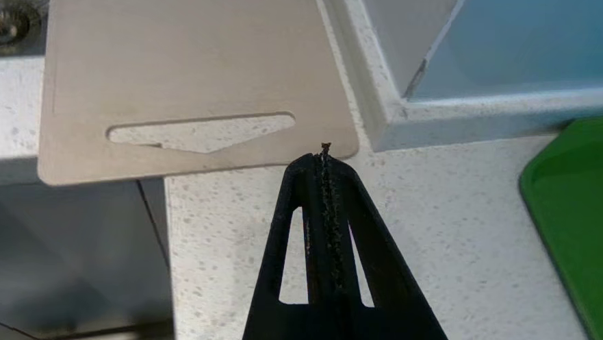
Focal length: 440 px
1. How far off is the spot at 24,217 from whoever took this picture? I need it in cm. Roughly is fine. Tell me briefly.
Depth: 40 cm.
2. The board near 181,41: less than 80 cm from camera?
Yes.
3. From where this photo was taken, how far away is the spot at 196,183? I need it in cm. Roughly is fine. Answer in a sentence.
Its depth is about 33 cm.
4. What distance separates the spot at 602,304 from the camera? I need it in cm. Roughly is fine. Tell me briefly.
Depth: 32 cm.
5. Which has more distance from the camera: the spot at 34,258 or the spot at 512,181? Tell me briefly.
The spot at 34,258, by depth.
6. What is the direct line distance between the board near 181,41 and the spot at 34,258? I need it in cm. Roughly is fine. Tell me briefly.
Straight line: 32 cm.
